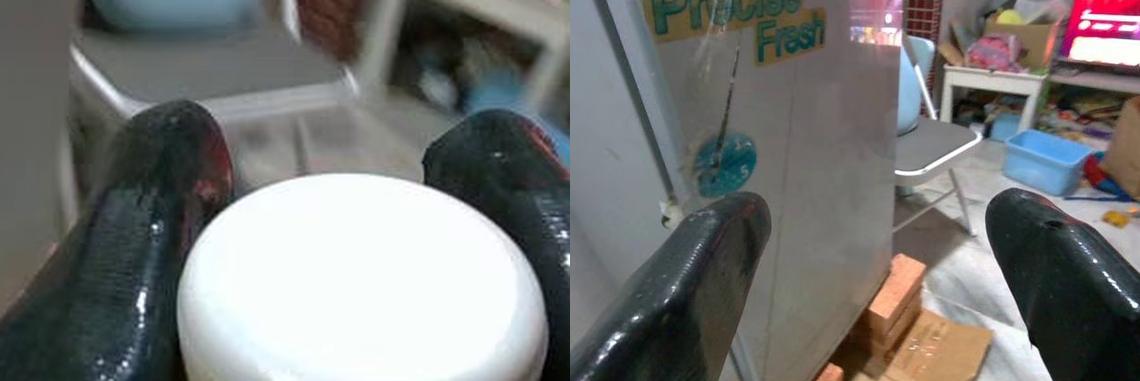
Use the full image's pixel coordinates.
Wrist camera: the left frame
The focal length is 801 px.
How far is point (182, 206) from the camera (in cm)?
7.3
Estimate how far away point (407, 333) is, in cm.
5.8
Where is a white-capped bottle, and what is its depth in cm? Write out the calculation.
Location: (361, 353)
Endpoints: (186, 374), (539, 374)
Size in pixels = 539 - 186 = 353 px
Real size: about 2.6 cm
Distance = focal length * real size / size in pixels = 801 * 2.6 / 353 = 5.9 cm
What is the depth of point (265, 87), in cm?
105.1
